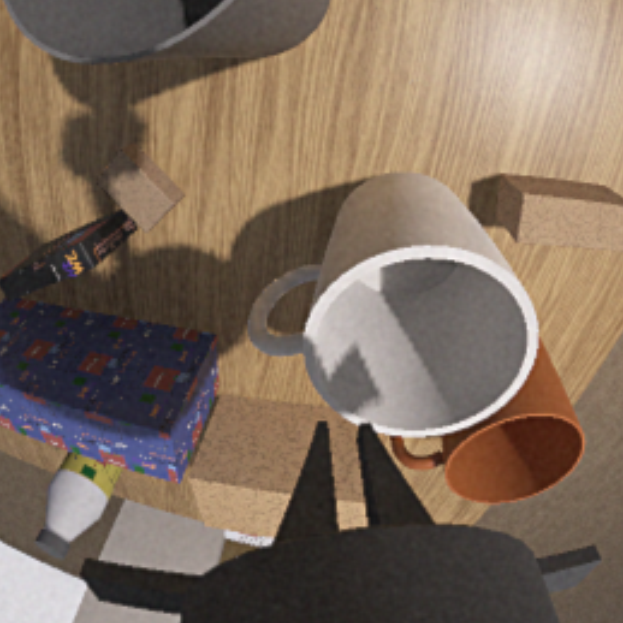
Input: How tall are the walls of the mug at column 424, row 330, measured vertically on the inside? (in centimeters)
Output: 11.7
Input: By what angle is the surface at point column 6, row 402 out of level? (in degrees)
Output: 0
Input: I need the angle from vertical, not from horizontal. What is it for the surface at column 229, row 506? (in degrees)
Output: 90
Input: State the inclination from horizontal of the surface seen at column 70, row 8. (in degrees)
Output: 90
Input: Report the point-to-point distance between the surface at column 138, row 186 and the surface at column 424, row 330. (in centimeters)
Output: 20.0
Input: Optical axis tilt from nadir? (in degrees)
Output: 34
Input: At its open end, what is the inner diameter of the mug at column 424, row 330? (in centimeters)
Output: 8.8
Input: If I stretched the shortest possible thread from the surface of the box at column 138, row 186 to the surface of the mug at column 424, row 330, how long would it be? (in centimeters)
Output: 8.0
